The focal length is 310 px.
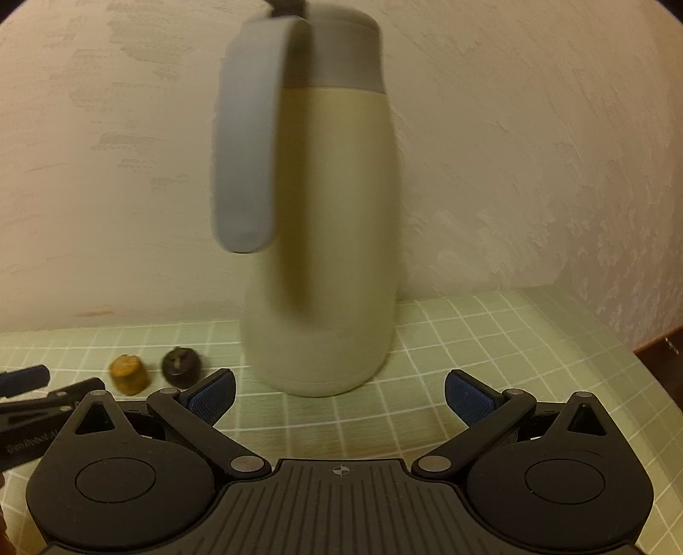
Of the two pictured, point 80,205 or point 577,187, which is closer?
point 80,205

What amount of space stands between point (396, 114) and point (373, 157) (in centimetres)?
14.3

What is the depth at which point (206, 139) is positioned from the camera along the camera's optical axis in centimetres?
25.1

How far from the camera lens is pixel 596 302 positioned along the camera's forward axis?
17.80 inches

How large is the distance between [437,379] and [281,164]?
0.203 meters

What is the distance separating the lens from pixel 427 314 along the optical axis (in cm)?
32.6

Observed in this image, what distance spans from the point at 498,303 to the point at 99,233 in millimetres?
457

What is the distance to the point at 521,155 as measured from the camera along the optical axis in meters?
0.300

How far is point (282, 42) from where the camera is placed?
0.098m

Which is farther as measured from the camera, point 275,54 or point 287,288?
point 287,288

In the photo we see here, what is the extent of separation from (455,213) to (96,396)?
0.346 metres

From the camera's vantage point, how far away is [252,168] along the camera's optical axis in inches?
4.29

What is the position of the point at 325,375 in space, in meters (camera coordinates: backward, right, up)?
(-0.222, -0.009, -0.057)

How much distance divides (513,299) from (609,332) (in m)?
0.137

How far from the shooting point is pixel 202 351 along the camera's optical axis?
281 millimetres

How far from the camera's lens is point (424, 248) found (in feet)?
1.128

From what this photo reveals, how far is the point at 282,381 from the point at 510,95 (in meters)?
0.363

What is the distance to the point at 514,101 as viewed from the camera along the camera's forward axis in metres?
0.266

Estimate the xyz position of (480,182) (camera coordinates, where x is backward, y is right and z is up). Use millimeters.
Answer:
(-312, 155, 123)

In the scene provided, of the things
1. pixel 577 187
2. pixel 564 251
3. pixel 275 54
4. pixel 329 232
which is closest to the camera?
pixel 275 54

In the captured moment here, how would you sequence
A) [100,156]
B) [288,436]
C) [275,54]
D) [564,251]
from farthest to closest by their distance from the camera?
[564,251]
[100,156]
[288,436]
[275,54]

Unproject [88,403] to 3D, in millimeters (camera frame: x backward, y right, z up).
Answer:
(-68, -72, -31)

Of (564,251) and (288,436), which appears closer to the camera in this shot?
(288,436)
